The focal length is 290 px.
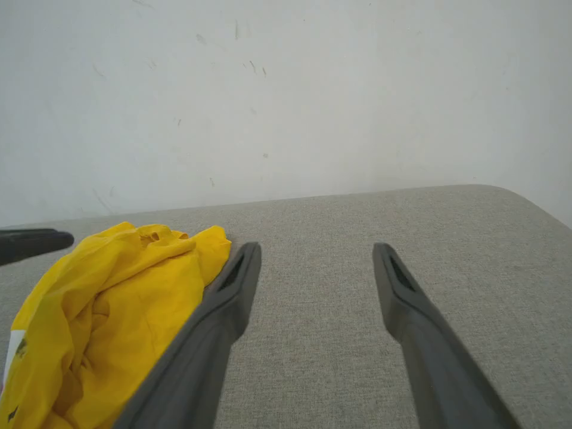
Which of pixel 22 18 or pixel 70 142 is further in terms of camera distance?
pixel 70 142

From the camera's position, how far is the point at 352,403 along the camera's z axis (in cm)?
20.1

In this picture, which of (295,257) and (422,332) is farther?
(295,257)

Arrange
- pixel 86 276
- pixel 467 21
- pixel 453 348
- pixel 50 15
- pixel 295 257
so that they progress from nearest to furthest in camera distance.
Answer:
pixel 453 348
pixel 86 276
pixel 295 257
pixel 467 21
pixel 50 15

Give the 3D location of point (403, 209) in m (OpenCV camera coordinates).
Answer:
(0.173, -0.007, 0.418)

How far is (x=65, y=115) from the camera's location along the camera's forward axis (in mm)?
603

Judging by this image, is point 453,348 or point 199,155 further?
point 199,155

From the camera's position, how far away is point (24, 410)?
0.165m

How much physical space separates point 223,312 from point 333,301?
0.690 feet

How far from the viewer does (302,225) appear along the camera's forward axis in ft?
1.324

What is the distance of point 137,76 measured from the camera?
553 mm

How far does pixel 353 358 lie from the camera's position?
226mm

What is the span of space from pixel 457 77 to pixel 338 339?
51.6 centimetres

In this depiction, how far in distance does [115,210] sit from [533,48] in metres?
0.909

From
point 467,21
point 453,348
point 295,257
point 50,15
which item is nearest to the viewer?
point 453,348

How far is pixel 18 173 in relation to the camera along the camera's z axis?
2.236 feet

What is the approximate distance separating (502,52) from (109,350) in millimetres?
687

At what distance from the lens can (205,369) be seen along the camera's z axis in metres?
0.068

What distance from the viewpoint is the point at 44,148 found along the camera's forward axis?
0.643 meters

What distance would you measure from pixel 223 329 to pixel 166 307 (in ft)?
0.620

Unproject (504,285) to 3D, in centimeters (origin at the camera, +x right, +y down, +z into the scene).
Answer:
(21.4, 7.0, 26.5)

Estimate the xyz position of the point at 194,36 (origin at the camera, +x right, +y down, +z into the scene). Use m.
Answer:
(-0.154, -0.302, 0.509)

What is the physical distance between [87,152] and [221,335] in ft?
2.302
